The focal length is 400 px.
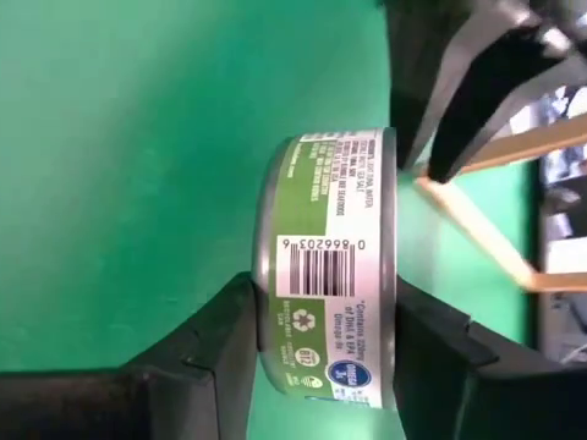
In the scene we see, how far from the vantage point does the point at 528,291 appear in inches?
18.58

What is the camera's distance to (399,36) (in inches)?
6.47

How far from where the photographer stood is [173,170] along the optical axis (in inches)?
7.62

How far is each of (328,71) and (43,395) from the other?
280mm

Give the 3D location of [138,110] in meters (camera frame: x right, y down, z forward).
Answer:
(-0.074, -0.052, 0.187)

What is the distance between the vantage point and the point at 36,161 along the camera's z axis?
6.07 inches

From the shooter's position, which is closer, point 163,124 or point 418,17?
point 418,17

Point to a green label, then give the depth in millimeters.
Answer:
(303, 202), 94 millimeters

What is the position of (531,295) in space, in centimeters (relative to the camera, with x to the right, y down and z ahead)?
(28.3, 9.0, 47.8)

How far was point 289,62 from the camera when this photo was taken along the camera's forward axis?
0.257 meters

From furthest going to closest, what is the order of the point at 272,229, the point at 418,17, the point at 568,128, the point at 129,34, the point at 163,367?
the point at 568,128 → the point at 129,34 → the point at 418,17 → the point at 272,229 → the point at 163,367

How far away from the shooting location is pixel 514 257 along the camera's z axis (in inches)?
17.29

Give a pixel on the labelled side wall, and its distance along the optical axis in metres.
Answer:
(330, 264), 0.088 metres

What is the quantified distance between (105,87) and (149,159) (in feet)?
0.122

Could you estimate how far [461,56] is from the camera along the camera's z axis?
0.492 feet

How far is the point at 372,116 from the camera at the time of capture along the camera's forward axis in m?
0.312

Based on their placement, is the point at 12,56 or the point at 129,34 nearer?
the point at 12,56

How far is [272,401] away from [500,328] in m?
0.309

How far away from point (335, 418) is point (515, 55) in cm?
21.8
